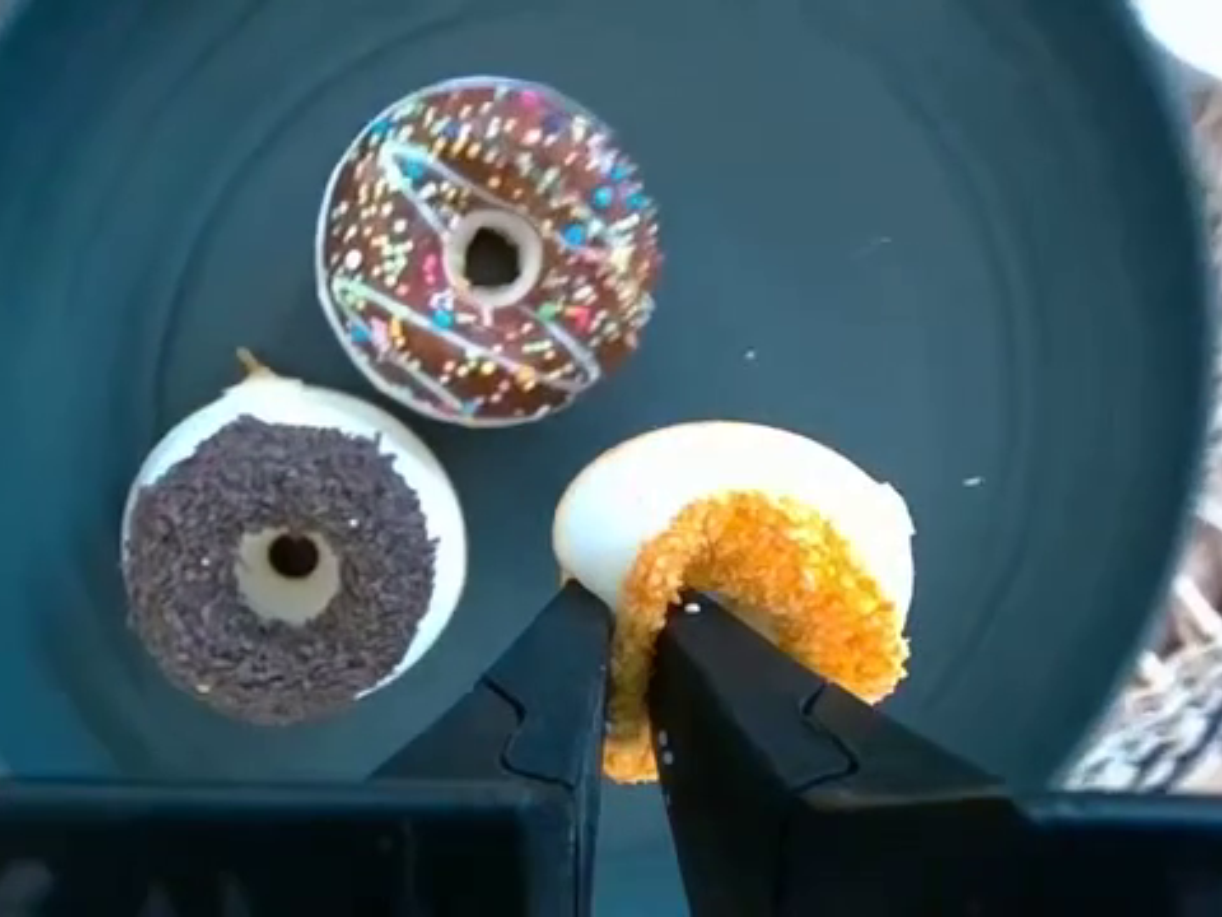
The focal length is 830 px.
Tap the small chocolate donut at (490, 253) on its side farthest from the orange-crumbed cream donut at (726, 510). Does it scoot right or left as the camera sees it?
right
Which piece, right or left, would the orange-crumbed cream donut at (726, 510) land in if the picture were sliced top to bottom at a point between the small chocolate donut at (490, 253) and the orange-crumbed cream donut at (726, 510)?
right
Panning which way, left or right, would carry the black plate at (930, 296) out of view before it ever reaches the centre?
left
